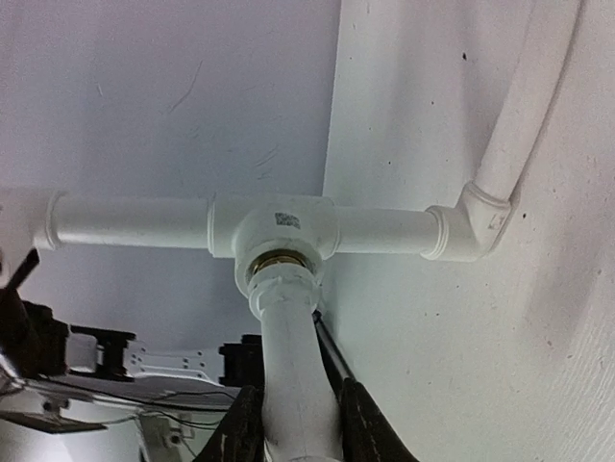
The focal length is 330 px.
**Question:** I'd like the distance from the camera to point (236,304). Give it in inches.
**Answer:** 26.3 in.

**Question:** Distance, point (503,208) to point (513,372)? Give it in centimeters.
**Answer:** 10.2 cm.

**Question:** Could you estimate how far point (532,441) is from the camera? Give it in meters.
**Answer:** 0.133 m.

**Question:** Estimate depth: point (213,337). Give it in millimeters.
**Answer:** 676 mm.

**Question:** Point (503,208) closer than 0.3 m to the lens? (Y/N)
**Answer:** Y.

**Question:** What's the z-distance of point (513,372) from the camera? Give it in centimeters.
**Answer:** 16.3 cm.

